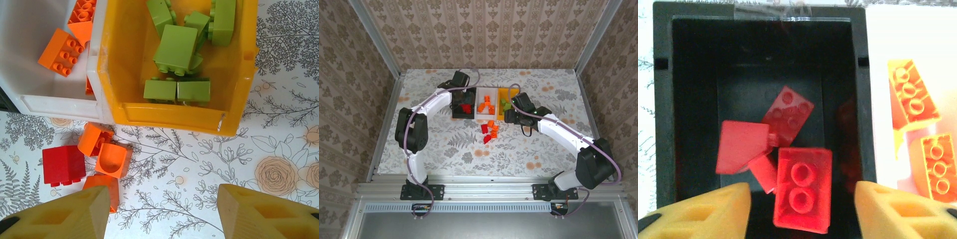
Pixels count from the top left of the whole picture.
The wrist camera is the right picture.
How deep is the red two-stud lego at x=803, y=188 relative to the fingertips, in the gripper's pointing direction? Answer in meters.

0.019 meters

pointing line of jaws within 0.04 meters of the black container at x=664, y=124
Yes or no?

No

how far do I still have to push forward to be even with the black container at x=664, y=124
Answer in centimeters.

2.0 centimeters

